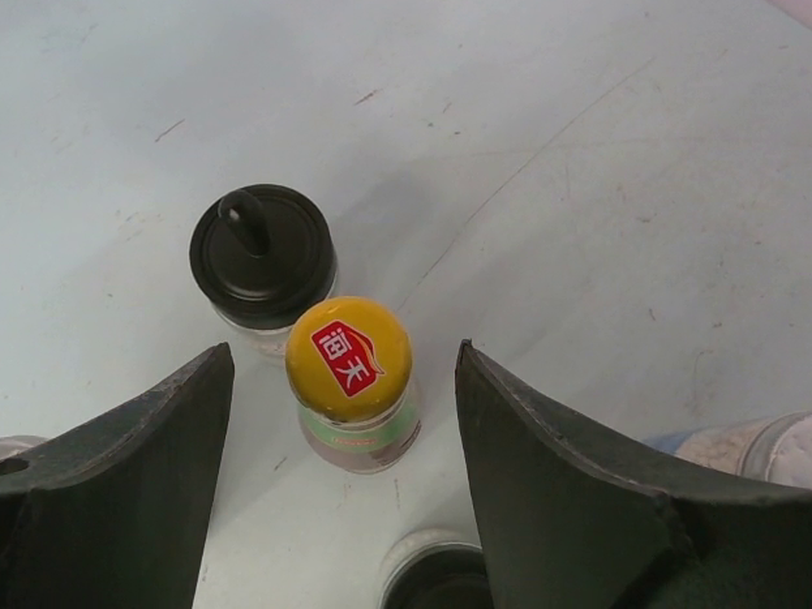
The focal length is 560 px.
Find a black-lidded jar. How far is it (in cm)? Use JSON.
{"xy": [260, 244], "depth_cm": 22.7}
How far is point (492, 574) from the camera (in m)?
0.115
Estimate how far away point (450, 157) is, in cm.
37.3
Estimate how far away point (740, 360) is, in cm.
32.0
